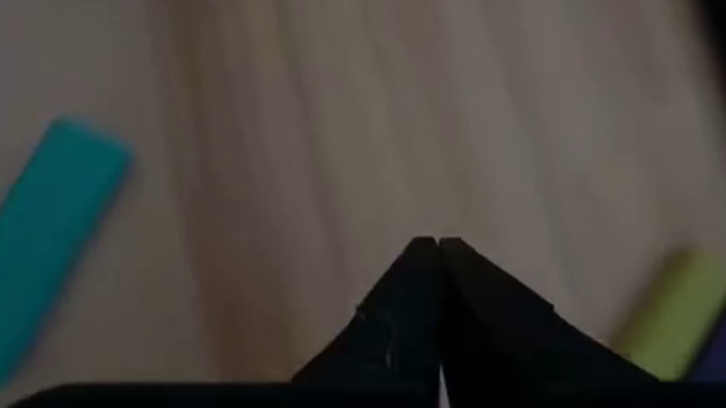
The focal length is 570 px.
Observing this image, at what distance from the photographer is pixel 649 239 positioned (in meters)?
0.257

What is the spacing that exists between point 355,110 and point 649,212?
0.478ft

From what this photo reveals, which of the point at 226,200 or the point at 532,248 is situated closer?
the point at 226,200

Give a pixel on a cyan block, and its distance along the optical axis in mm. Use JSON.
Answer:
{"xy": [22, 274], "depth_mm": 165}

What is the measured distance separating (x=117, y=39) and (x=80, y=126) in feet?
0.124

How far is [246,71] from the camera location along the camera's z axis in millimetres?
207

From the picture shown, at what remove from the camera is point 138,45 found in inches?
7.69

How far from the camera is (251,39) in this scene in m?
0.209

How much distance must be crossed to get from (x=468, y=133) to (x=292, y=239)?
85 millimetres

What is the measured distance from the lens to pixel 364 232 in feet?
0.699

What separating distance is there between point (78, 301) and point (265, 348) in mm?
60

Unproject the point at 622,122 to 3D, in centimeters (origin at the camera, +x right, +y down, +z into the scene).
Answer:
(12.1, -3.8, 26.1)

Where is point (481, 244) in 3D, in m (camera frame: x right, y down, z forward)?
(0.047, 0.016, 0.228)

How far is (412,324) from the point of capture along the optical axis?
7.1 cm

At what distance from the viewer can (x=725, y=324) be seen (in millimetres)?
245

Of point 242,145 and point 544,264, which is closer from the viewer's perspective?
point 242,145

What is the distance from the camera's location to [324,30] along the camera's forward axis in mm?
218

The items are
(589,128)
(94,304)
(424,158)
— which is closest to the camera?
(94,304)
